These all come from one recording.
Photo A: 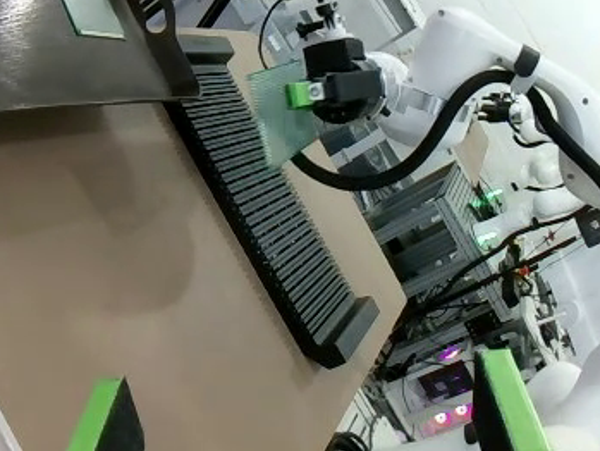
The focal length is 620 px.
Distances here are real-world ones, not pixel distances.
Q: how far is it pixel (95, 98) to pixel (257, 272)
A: Approximately 313 millimetres
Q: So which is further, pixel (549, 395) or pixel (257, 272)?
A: Pixel (549, 395)
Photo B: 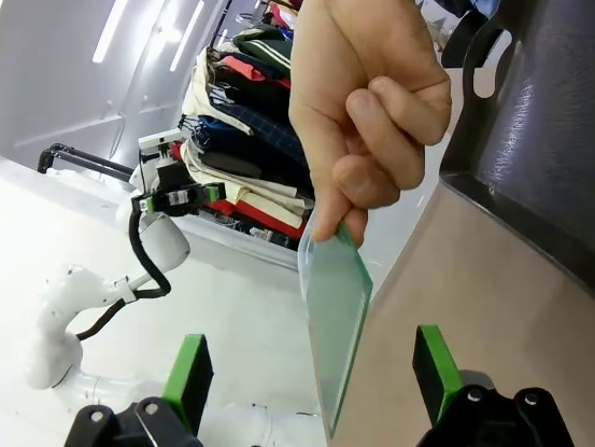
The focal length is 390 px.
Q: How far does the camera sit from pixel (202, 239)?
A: Approximately 1985 millimetres
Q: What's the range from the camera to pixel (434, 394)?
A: Approximately 107 millimetres
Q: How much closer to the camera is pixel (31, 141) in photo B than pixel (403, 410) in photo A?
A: 757 millimetres
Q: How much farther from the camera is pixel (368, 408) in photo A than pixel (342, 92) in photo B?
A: 870 millimetres
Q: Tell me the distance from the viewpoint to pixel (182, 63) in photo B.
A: Approximately 5202 millimetres
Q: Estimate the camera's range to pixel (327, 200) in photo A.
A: Approximately 1060 millimetres
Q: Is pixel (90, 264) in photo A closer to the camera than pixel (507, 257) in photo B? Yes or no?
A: No
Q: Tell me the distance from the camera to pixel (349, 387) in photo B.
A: Approximately 546 millimetres
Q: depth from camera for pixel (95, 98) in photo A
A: Approximately 570 millimetres
